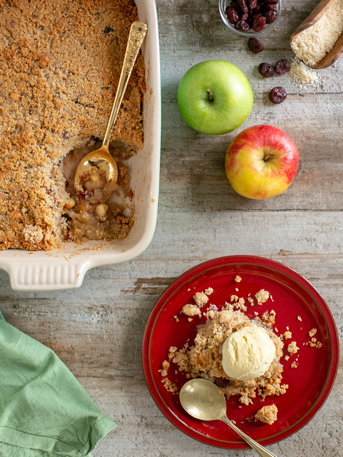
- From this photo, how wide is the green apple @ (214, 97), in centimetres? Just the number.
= 7.6
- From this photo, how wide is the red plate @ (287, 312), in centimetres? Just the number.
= 20.7
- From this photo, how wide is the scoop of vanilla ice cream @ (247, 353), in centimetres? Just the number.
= 5.0
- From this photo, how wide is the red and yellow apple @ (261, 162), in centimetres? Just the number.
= 7.8
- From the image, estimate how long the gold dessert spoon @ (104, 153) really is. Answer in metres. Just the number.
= 0.182
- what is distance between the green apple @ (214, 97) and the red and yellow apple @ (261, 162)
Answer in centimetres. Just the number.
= 8.1
